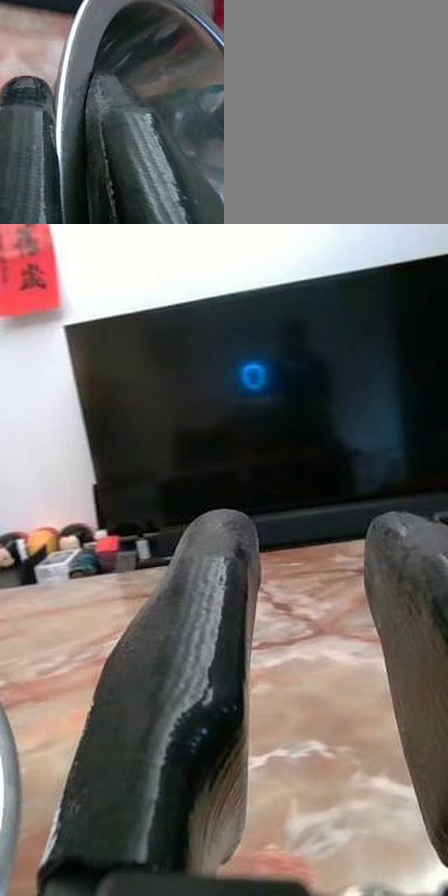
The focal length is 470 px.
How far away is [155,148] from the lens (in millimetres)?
70

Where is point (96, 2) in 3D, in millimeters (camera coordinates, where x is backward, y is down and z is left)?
(-114, -27, 4)

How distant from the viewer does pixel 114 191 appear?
2.63 inches

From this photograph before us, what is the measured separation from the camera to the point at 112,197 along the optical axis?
0.067 metres

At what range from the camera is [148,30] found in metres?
0.162

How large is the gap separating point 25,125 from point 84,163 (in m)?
0.016

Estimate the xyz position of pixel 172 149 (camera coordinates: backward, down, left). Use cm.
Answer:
(-7.2, 0.5, -0.9)

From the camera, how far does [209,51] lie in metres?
0.195

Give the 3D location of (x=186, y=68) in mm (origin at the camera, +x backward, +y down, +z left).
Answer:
(-191, -18, -29)

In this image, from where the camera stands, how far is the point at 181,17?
0.570ft

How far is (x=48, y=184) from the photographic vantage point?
0.208ft

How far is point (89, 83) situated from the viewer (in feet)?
0.308

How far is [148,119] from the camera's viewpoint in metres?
0.076
